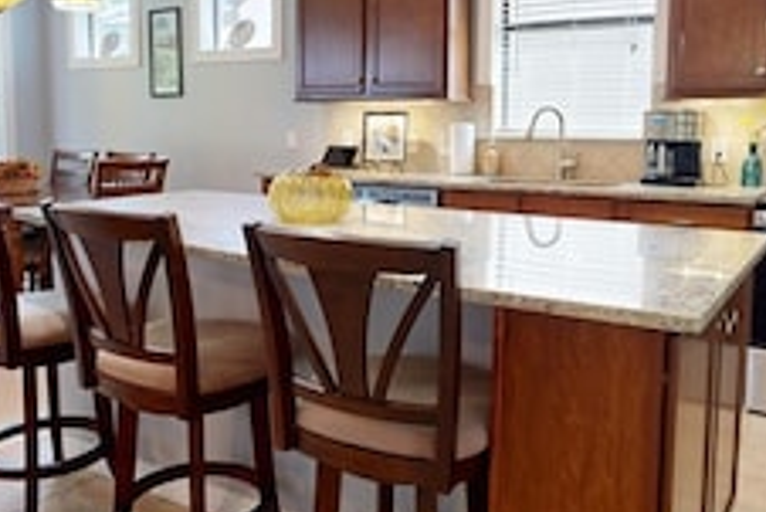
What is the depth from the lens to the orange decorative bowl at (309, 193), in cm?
229.9
